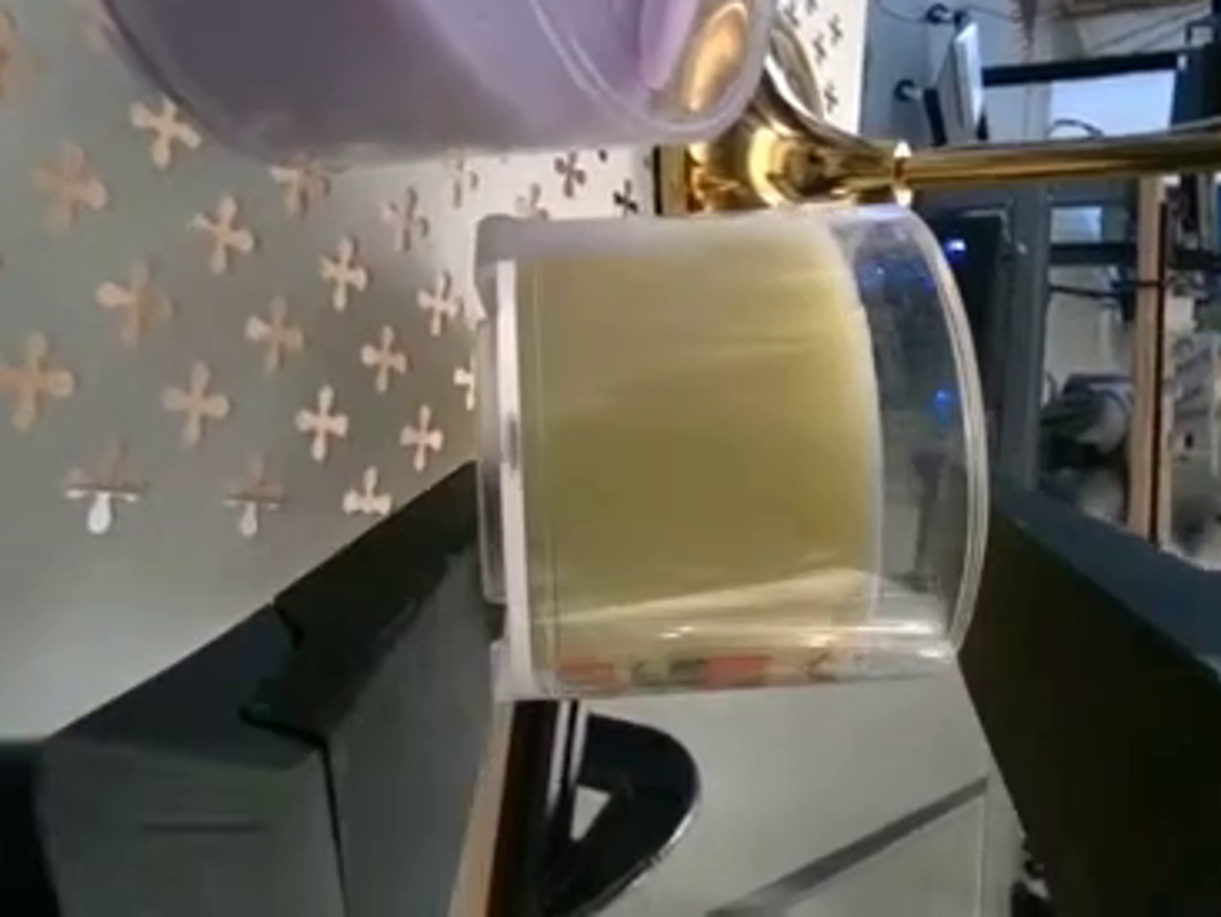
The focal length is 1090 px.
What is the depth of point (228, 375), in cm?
10.1
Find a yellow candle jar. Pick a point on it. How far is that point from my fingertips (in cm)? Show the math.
Where the fingertips would meet: at (742, 503), depth ~ 10.9 cm
Yellow candle jar: at (732, 385), depth ~ 9.6 cm
Forward = object depth - fingertip depth = 9.6 - 10.9 = -1.3 cm
Right of the fingertips ~ -0.2 cm
Down from the fingertips ~ -1.3 cm
Total distance = sqrt(forward**2 + right**2 + down**2) = sqrt((-1.3)**2 + (-0.2)**2 + (-1.3)**2) = 1.8 cm
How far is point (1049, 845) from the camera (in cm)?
8.3
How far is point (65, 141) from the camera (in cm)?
8.7
